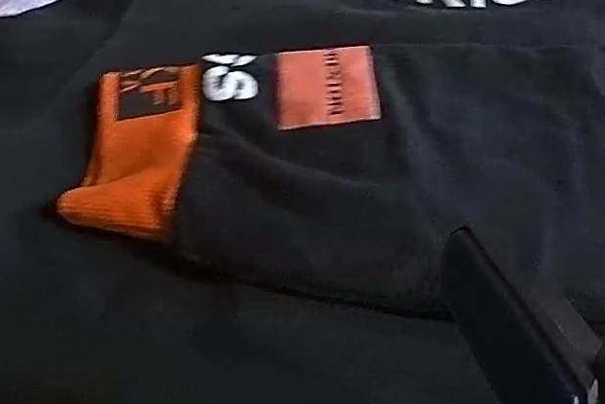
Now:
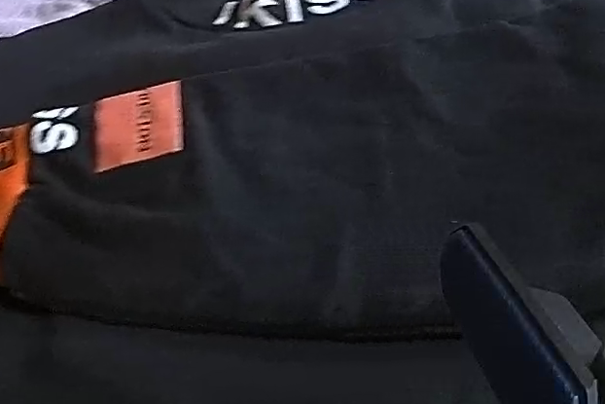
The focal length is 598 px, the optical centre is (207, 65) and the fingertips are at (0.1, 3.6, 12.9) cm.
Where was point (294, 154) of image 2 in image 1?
[488, 140]
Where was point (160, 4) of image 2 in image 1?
out of view
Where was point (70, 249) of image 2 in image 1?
[260, 210]
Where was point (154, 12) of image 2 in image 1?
out of view
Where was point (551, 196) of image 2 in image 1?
out of view
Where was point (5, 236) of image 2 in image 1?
[183, 186]
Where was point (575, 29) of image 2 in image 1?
out of view
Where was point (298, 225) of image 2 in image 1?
[499, 212]
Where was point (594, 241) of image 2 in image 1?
out of view
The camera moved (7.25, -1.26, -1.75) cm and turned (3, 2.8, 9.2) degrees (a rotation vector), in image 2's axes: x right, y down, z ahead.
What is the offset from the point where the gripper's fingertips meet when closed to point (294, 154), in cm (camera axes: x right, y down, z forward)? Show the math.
Match in image 1: (488, 140)
Lens distortion: too large to triangulate
Estimated depth: about 24.4 cm
Right of the camera = (x - centre x) * depth / focal length = (294 - 207) * 24.4 / 598 = 3.5 cm
Down from the camera = (y - centre y) * depth / focal length = (154 - 65) * 24.4 / 598 = 3.6 cm
From the fingertips = (right, down, depth) - fingertips = (3.5, 3.6, 24.4) - (0.1, 3.6, 12.9) = (3.4, 0.0, 11.5) cm
Between the fingers? no
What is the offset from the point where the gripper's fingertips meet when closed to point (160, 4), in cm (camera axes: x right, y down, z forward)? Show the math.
Match in image 1: out of view, so can't triangulate
Estimated depth: about 33.8 cm
Right of the camera = (x - centre x) * depth / focal length = (160 - 207) * 33.8 / 598 = -2.7 cm
Down from the camera = (y - centre y) * depth / focal length = (4 - 65) * 33.8 / 598 = -3.4 cm
From the fingertips = (right, down, depth) - fingertips = (-2.7, -3.4, 33.8) - (0.1, 3.6, 12.9) = (-2.8, -7.0, 20.9) cm
Between the fingers? no
